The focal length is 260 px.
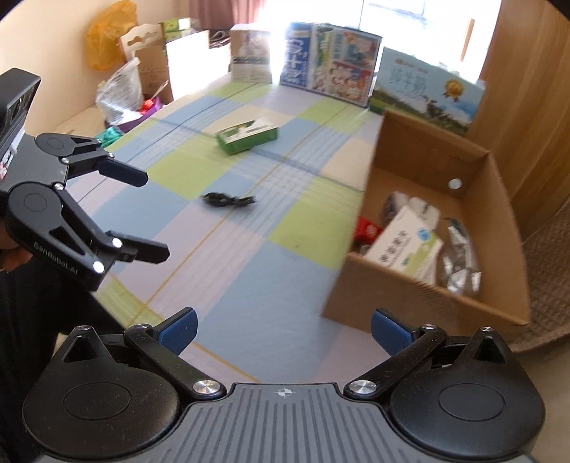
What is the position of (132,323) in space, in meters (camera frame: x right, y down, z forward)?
(-0.187, 0.095, 0.283)

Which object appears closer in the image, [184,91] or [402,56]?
[402,56]

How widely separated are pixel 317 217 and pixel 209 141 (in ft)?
0.962

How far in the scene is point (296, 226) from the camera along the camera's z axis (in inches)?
15.37

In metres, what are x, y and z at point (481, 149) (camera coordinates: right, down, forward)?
(0.344, -0.170, 0.349)

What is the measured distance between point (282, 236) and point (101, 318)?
0.276m

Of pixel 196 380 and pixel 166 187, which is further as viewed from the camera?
pixel 166 187

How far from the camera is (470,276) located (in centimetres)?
27.0

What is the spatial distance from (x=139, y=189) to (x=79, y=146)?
28.3 centimetres

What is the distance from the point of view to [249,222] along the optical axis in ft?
1.281

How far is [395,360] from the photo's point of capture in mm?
68

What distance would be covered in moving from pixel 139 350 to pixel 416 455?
77 millimetres

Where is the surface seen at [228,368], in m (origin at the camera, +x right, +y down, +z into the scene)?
(-0.061, 0.133, 0.266)

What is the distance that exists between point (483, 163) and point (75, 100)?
2.011m

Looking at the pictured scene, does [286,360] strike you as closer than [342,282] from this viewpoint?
No

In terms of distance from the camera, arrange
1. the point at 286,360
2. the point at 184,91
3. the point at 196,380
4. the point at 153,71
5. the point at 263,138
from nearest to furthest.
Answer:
the point at 196,380
the point at 286,360
the point at 263,138
the point at 153,71
the point at 184,91

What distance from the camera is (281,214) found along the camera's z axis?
40.2 centimetres

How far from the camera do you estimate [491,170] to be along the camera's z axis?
0.330m

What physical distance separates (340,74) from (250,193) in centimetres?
45.8

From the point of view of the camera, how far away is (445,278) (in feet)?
1.000

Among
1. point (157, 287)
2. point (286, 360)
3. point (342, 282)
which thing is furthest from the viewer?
point (157, 287)

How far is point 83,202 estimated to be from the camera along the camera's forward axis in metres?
0.397

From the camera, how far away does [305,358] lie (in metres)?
0.278
